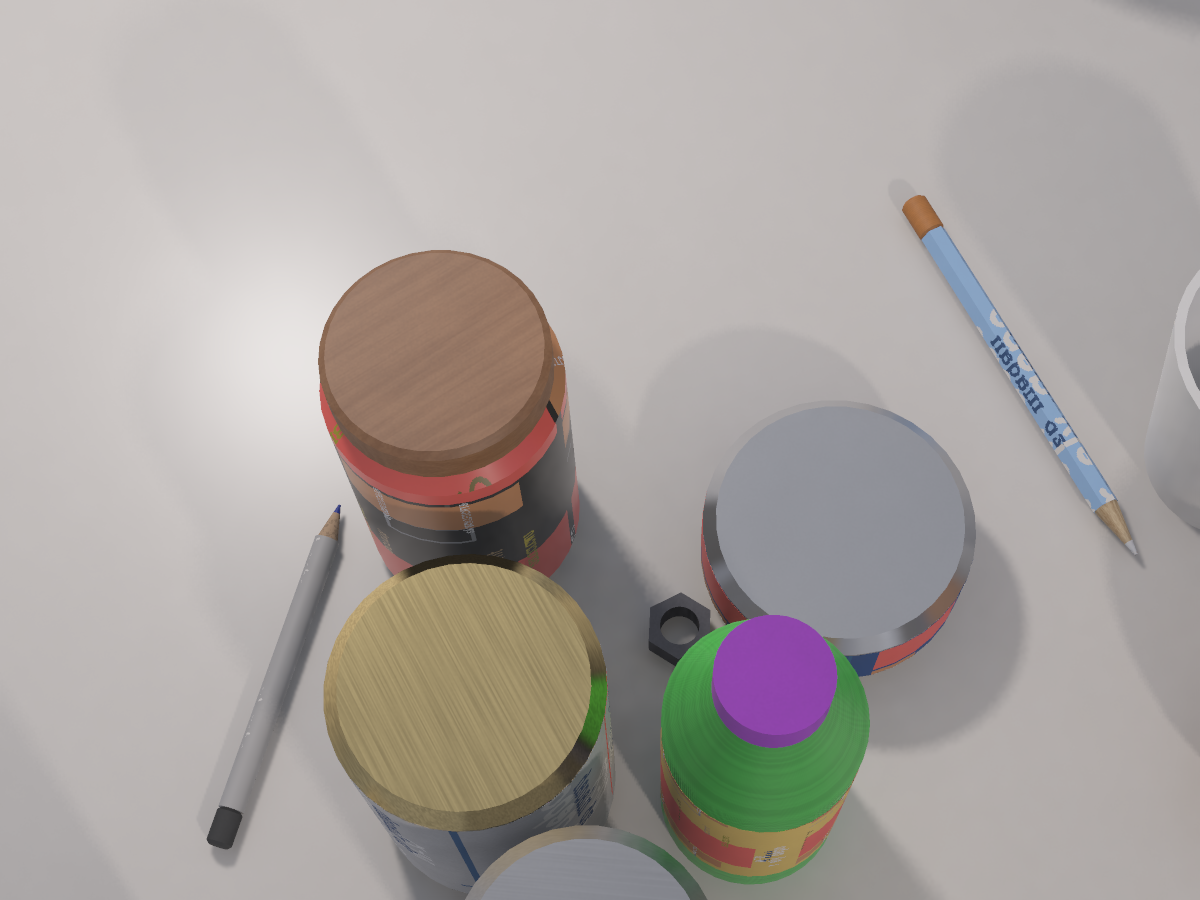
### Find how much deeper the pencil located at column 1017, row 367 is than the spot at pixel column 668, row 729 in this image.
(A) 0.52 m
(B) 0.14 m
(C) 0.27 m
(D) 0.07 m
B

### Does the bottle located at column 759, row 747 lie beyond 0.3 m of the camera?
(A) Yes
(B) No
A

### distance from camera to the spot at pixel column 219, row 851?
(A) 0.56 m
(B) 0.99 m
A

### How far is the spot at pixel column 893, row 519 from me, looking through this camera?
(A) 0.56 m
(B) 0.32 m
A

